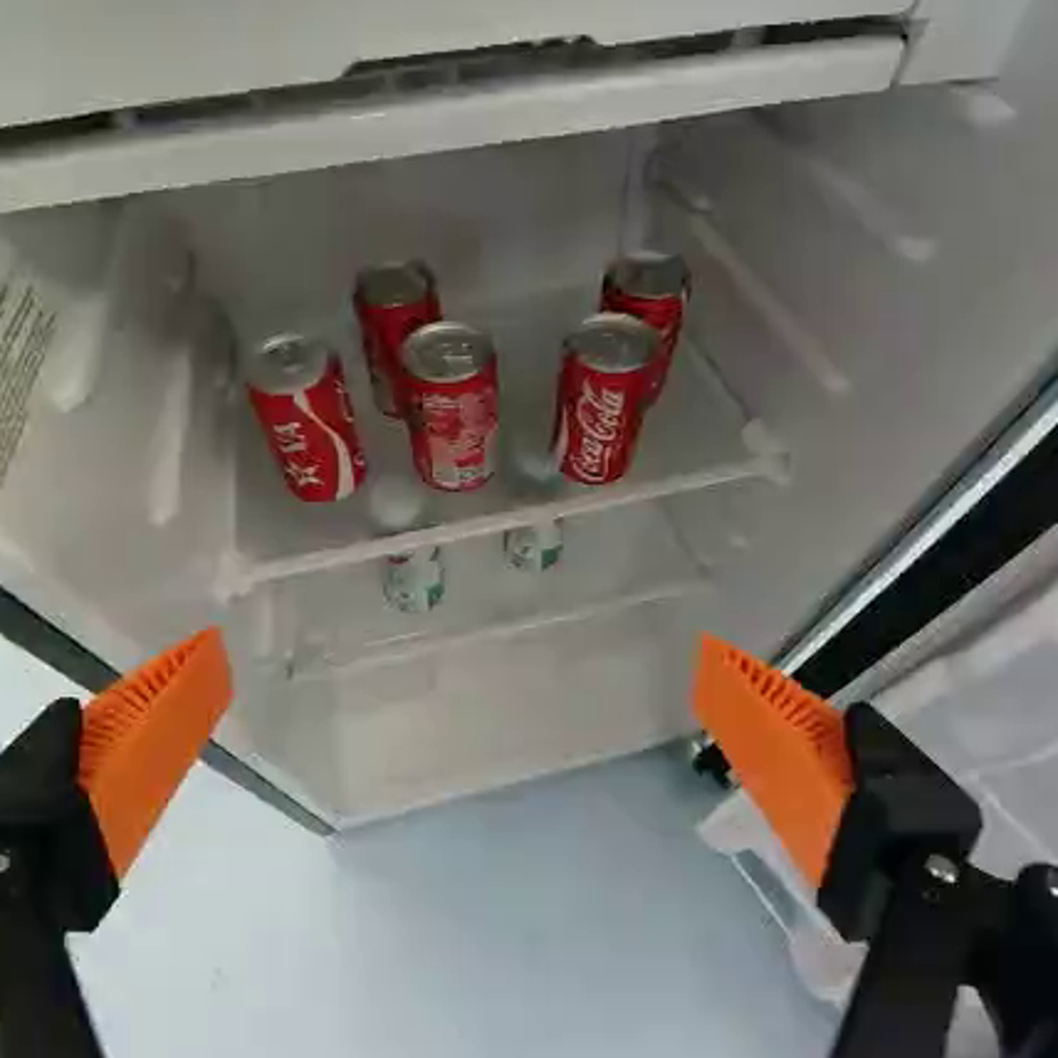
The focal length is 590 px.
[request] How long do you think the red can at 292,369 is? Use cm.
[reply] Roughly 10.7 cm.
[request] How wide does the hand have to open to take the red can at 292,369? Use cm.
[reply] Roughly 5.2 cm.
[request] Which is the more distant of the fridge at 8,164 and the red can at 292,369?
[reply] The red can.
